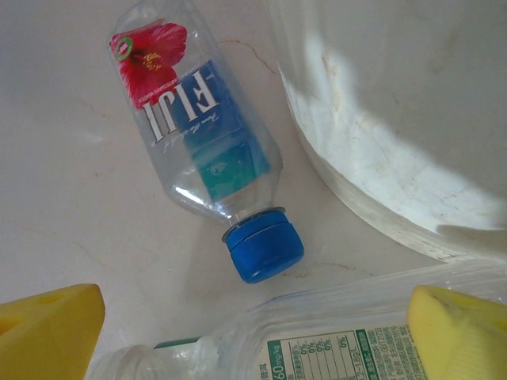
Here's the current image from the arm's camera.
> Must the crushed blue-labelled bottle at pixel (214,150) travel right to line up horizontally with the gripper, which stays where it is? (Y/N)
Y.
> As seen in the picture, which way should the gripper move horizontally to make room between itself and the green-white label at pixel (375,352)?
Left.
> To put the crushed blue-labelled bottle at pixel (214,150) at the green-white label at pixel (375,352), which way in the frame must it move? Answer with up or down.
Down.
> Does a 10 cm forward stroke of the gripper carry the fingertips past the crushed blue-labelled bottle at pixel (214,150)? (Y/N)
Y.
